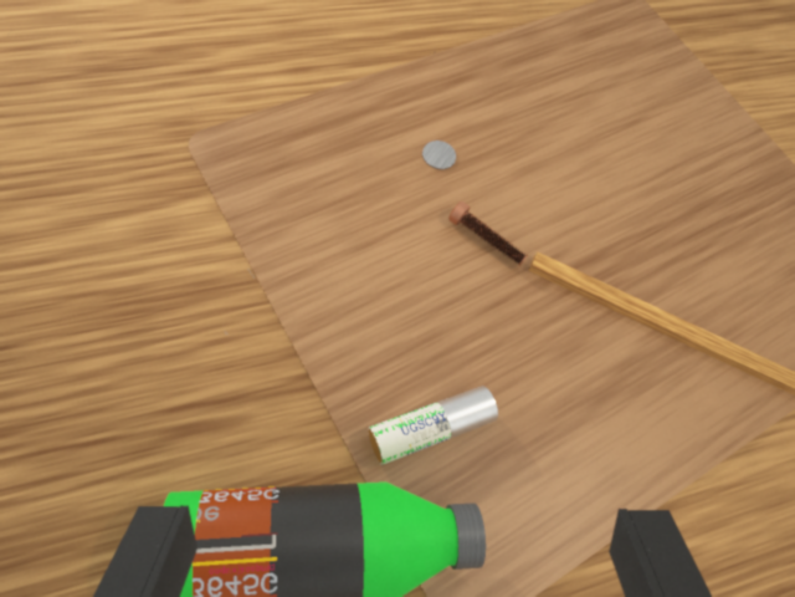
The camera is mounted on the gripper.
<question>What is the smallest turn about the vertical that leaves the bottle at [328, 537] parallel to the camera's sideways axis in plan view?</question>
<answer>4 degrees</answer>
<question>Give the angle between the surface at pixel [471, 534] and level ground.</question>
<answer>1 degree</answer>
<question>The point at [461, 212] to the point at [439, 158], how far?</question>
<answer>5 centimetres</answer>
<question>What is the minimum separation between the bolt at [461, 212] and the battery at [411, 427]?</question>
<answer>9 centimetres</answer>
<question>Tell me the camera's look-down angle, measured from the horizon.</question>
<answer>64 degrees</answer>
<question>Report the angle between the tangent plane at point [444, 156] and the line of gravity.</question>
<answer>90 degrees</answer>
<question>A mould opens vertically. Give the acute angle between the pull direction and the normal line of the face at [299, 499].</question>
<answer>45 degrees</answer>
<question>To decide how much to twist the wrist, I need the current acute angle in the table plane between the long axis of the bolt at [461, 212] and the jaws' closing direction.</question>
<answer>37 degrees</answer>
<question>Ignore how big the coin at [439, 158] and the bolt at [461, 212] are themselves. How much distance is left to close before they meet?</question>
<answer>3 centimetres</answer>
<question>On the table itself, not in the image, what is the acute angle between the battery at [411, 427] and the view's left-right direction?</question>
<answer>22 degrees</answer>
